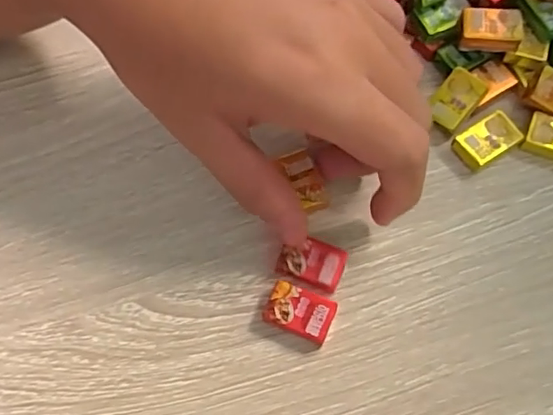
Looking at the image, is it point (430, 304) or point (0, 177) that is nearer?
point (430, 304)

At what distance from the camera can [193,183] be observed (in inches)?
9.52

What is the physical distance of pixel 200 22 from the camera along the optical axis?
0.17m

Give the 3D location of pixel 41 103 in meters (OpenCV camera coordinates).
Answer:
(-0.112, -0.050, 0.263)

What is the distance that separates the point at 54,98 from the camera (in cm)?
26.4

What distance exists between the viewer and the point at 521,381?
0.21 m

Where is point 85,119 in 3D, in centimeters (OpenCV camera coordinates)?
(-8.9, -4.1, 25.9)

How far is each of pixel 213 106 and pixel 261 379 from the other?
0.339 ft

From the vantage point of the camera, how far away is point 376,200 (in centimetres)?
21.4

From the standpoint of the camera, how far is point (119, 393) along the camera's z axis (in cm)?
20.9

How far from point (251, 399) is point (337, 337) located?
0.04m

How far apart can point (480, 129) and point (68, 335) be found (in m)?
0.19

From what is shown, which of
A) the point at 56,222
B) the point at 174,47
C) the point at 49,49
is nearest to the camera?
the point at 174,47

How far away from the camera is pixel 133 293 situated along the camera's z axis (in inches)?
8.85

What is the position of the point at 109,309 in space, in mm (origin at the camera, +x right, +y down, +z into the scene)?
(-67, 41, 222)

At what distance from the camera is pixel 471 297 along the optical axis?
0.22 metres

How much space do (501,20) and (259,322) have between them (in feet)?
0.55

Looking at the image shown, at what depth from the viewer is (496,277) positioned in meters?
0.22

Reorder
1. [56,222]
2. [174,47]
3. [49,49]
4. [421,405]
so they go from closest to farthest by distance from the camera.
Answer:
[174,47]
[421,405]
[56,222]
[49,49]

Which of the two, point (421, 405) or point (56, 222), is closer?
point (421, 405)

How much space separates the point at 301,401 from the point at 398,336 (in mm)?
45

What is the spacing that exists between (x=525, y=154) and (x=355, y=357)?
11.7 cm

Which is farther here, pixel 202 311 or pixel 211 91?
pixel 202 311
